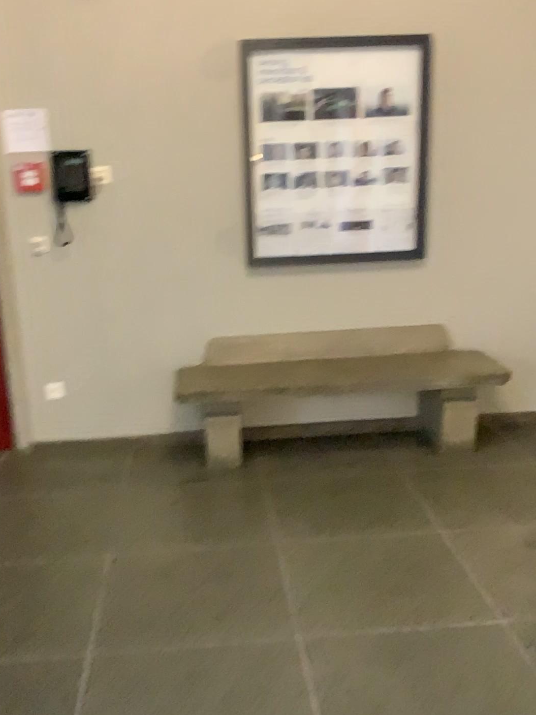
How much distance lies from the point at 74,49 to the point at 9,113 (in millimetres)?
458

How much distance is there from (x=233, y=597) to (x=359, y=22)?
289 cm

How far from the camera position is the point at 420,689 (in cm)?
241

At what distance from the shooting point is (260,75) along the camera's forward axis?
13.6 feet

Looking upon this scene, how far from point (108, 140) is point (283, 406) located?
166cm

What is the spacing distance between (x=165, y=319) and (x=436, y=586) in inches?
83.4

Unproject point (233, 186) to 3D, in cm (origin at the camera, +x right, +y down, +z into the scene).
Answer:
(-18, -90, 428)

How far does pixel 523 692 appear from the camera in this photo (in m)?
2.37

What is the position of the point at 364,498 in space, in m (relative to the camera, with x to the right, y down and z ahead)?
(0.45, 0.66, 3.80)

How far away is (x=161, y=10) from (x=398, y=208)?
157 centimetres

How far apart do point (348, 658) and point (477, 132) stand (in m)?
2.91

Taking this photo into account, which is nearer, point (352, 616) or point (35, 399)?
point (352, 616)

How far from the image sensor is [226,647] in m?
2.64

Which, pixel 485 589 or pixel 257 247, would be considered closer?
pixel 485 589

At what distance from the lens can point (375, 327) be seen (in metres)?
4.55

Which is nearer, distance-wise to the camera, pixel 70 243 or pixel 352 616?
pixel 352 616

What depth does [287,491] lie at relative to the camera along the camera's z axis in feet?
12.9

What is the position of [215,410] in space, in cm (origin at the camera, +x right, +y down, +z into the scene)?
(-27, 27, 416)

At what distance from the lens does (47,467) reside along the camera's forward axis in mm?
4281

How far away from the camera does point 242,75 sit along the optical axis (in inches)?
163

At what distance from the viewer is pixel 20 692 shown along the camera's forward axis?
244 centimetres
